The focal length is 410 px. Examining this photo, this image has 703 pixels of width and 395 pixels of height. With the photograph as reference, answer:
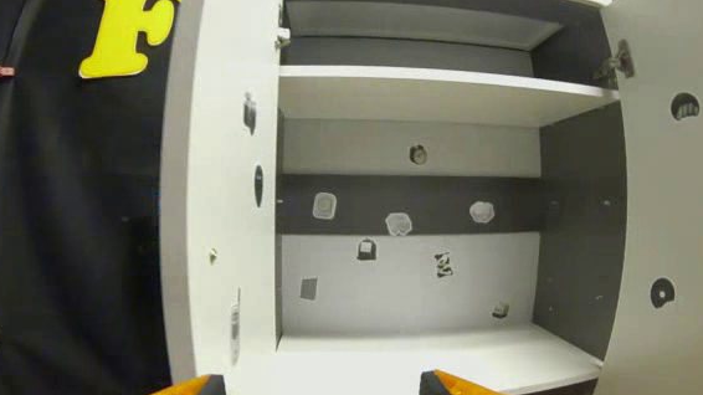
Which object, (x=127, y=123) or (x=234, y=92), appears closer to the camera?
(x=234, y=92)

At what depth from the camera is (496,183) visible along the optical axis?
0.710 m

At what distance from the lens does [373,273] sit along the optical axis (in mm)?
693

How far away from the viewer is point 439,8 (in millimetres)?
538

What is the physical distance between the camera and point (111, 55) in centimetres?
70.0

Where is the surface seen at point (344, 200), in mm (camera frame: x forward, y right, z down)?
(692, -12, 6)

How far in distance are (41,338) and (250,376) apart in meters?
0.701

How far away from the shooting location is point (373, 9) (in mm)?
555

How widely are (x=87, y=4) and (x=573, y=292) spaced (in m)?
1.224

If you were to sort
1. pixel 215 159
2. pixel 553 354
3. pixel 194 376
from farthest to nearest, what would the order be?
1. pixel 553 354
2. pixel 215 159
3. pixel 194 376

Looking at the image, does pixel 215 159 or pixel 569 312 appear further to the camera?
pixel 569 312

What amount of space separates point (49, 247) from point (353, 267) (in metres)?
0.619

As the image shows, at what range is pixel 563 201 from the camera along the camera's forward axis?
62.1cm

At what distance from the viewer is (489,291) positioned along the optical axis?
706 mm

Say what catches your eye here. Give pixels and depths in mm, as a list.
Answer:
- back panel (395, 286): 695 mm

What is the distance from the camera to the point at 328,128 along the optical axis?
2.274ft

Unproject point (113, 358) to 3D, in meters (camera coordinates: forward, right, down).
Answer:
(0.645, -0.477, 0.379)

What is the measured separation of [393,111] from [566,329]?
1.665 ft
